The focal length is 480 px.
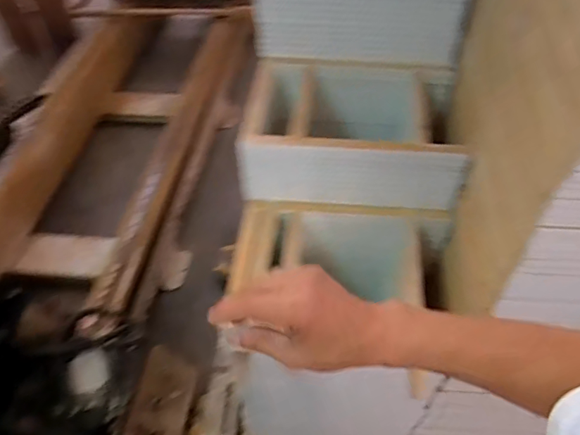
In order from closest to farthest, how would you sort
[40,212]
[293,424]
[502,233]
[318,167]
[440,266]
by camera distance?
[502,233], [318,167], [440,266], [293,424], [40,212]

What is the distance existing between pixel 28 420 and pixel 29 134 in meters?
1.374

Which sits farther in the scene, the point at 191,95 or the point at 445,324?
the point at 191,95

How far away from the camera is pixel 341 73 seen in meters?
1.106

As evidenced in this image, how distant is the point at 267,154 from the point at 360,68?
0.350m

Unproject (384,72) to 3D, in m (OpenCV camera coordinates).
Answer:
(0.215, -0.327, 1.081)

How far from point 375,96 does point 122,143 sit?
1.641 meters

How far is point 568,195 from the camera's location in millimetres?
474

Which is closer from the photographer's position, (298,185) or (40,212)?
(298,185)

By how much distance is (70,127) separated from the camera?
7.719ft

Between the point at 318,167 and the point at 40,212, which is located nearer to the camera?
the point at 318,167

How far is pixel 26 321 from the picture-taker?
44.47 inches

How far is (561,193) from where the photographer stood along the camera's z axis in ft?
1.564

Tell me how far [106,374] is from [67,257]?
0.864 m

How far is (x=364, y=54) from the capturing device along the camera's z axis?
1.071 m

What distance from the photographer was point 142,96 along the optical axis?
9.098 ft

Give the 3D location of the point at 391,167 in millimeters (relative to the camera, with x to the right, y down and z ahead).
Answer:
(187, -92, 867)

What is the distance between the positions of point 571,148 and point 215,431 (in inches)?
48.49

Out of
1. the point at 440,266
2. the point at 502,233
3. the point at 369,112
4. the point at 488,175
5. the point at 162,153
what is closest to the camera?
the point at 502,233

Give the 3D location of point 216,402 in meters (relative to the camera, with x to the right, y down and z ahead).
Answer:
(-0.209, 0.534, 1.390)

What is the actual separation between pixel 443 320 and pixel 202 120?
2133 millimetres

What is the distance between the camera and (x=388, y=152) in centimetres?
85.2

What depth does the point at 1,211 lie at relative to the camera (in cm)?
190.3
